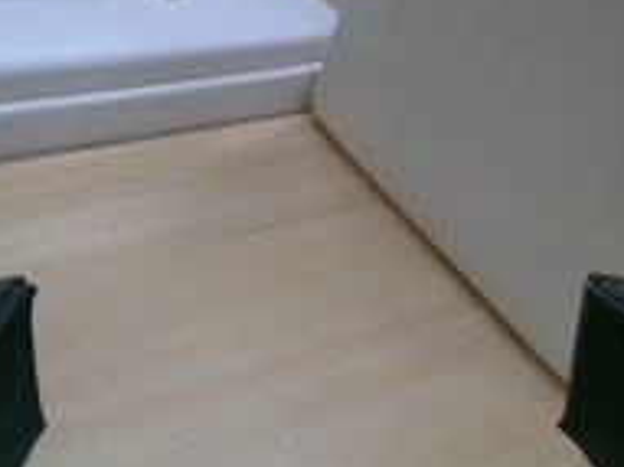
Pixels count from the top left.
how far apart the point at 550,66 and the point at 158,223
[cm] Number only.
12.7
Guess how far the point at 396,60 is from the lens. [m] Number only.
0.256
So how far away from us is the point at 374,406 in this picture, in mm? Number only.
207
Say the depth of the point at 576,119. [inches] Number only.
8.4
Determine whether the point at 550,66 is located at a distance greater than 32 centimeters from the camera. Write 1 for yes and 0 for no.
0
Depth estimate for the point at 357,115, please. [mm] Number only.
276
